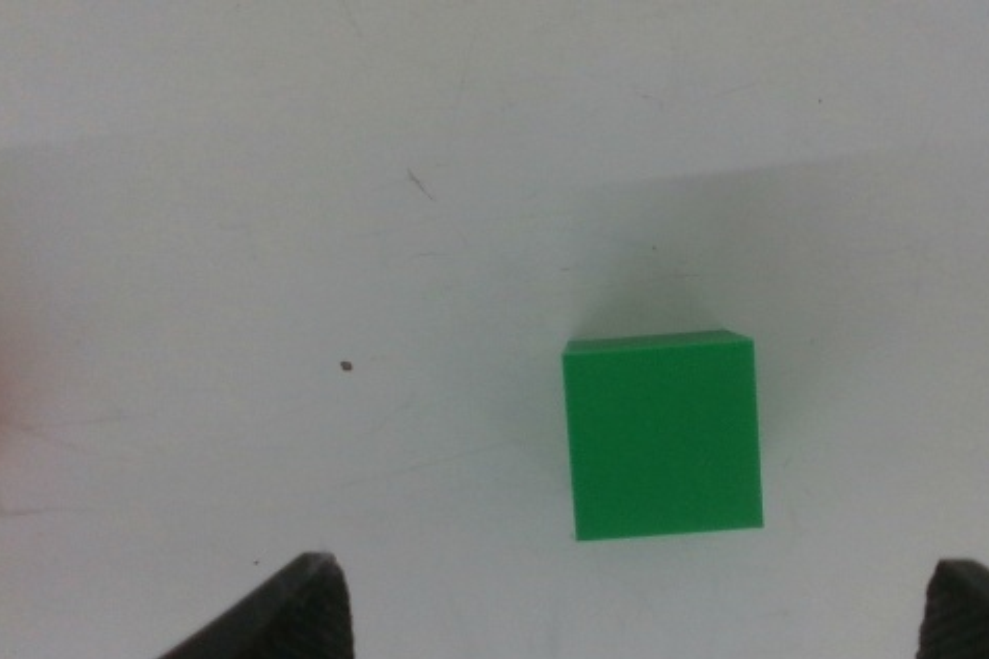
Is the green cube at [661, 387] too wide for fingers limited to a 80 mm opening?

No.

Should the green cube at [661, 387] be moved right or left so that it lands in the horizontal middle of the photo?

Left.

